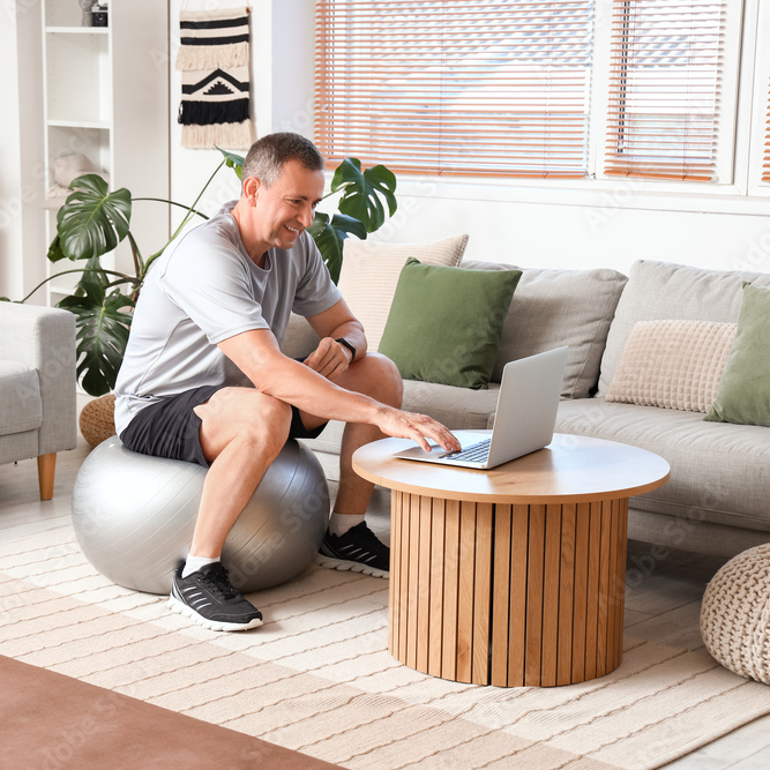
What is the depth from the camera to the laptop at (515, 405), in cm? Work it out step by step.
Edges: (428, 461), (567, 347)
True span parallel to the image plane ≈ 38.7 cm
Span in pixels = √((567 - 428)² + (461 - 347)²) = 180 px
Focal length ≈ 1260 px
Distance from the camera = focal length × true span / span in pixels = 1260 × 38.7 / 180 = 270.9 cm
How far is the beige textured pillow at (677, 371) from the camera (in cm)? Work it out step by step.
Edges: (605, 398), (735, 326)
True span parallel to the image plane ≈ 42.3 cm
Span in pixels = √((735 - 605)² + (398 - 326)²) = 149 px
Distance from the camera = focal length × true span / span in pixels = 1260 × 42.3 / 149 = 357.7 cm
